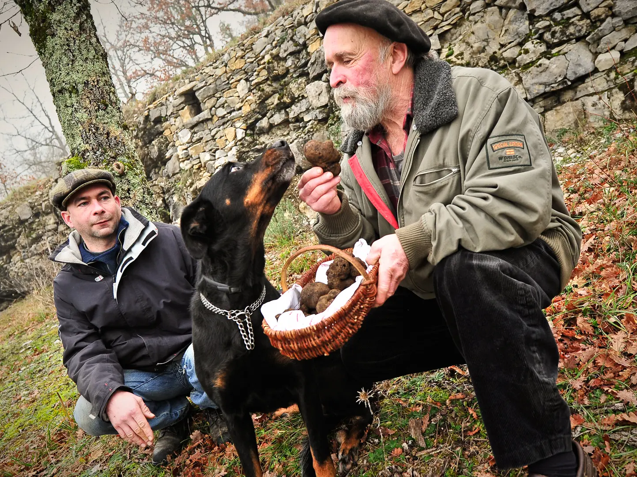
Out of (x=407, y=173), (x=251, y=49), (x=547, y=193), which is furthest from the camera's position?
(x=251, y=49)

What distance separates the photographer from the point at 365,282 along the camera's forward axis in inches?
65.7

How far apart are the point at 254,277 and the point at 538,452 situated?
157 cm

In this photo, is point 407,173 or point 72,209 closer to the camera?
point 407,173

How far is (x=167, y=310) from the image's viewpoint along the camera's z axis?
318 cm

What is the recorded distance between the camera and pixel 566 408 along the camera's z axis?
4.94 ft

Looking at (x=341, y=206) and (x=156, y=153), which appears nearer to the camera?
(x=341, y=206)

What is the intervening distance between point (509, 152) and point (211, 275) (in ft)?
5.30

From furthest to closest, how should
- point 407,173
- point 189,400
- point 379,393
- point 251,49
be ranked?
1. point 251,49
2. point 189,400
3. point 379,393
4. point 407,173

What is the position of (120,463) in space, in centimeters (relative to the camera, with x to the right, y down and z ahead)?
(-157, 179, 339)

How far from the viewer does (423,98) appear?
6.73ft

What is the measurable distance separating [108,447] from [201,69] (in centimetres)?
892

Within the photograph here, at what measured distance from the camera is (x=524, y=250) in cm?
173

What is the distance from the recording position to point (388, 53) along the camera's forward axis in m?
2.22

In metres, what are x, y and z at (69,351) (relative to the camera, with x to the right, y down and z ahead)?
(-1.73, 0.79, 2.99)

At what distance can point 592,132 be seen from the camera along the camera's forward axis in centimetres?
525

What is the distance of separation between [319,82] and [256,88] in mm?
1714

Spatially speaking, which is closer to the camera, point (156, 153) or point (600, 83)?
point (600, 83)

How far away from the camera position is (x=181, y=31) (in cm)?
1742

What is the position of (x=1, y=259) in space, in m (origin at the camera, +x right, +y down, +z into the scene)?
(-11.24, 0.76, 15.27)

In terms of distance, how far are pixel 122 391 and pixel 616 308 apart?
123 inches

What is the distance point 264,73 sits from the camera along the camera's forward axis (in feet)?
29.2

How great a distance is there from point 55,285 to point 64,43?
9.76 ft
